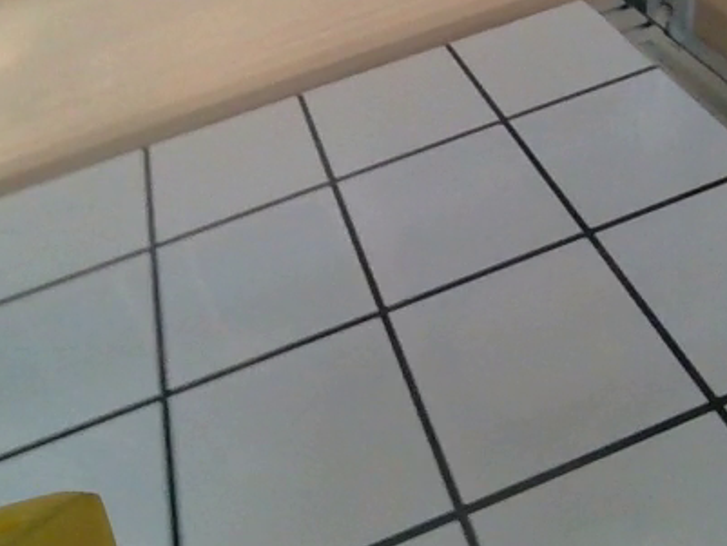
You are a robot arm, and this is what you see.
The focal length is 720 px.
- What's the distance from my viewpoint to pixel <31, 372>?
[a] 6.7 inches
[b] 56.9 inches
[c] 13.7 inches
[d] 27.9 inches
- c
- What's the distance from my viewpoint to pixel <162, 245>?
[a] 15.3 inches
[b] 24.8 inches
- a
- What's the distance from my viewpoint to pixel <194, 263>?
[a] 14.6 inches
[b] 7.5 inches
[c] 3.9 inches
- a
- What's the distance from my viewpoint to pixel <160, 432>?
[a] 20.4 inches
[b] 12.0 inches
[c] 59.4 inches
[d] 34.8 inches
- b
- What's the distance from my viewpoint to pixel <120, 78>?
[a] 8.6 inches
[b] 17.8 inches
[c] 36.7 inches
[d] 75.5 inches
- b
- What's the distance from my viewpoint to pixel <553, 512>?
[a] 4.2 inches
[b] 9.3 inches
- b
